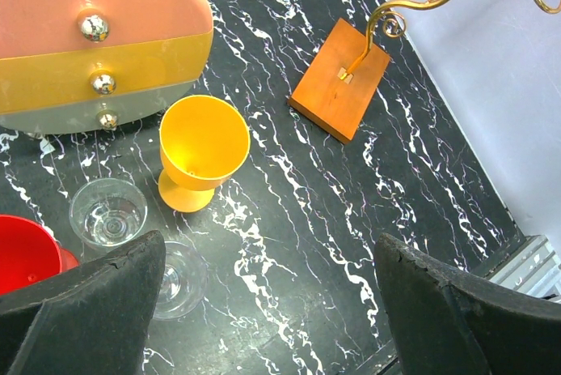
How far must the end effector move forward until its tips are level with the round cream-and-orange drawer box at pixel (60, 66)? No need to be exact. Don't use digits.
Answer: eight inches
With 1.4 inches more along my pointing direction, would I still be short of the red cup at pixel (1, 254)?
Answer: yep
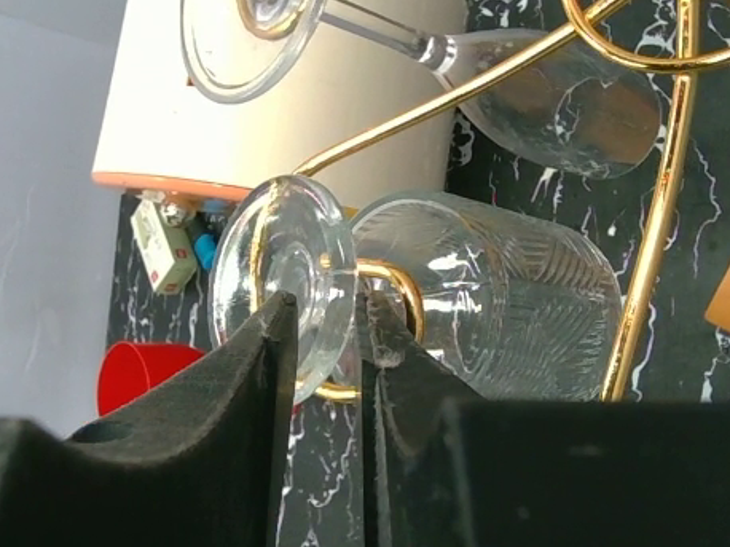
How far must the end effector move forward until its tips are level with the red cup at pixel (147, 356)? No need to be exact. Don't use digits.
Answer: seven inches
